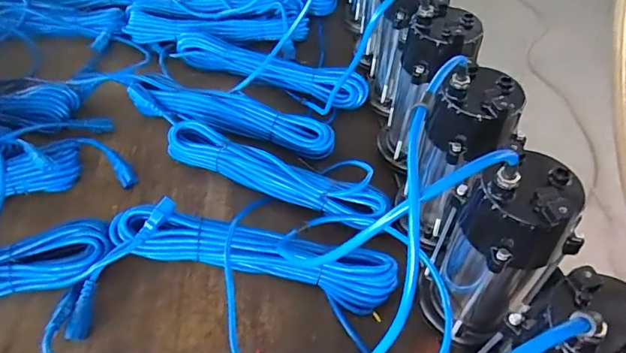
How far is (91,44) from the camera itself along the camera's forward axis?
901 millimetres

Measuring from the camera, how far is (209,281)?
1.895 ft

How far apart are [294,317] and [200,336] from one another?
4.37 inches

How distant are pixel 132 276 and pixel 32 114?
34.7cm

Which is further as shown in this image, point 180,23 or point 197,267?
point 180,23

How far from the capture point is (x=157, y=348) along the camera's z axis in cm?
52.0

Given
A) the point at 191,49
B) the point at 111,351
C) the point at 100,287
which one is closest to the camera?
the point at 111,351

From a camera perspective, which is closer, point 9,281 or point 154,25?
point 9,281

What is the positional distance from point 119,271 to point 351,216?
308mm

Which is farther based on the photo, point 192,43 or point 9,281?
point 192,43

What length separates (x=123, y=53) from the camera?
88.5cm

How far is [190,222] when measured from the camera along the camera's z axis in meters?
0.583

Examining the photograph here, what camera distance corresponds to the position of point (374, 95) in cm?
78.5

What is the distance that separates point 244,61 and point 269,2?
0.184 meters

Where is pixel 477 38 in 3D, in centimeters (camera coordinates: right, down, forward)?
(19.5, -16.3, 54.4)

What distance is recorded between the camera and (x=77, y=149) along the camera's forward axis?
68.6cm

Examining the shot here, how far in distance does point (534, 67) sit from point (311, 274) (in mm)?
2264

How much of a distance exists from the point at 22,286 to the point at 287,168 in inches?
13.88

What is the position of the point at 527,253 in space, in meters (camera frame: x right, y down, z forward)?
(0.184, 0.066, 0.395)

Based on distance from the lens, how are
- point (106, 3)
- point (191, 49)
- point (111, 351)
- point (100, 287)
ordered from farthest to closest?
1. point (106, 3)
2. point (191, 49)
3. point (100, 287)
4. point (111, 351)

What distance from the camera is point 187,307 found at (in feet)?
1.816

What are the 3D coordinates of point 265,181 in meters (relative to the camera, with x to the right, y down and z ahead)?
(-0.067, 0.007, 0.643)

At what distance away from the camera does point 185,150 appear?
2.213 ft
